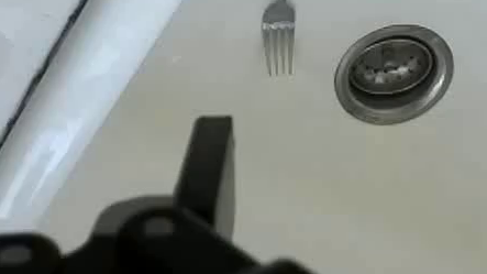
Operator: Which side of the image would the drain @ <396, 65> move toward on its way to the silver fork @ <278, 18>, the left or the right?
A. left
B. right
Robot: A
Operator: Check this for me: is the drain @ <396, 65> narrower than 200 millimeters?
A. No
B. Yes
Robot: B
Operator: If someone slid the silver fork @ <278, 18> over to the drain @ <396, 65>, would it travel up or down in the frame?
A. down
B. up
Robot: A
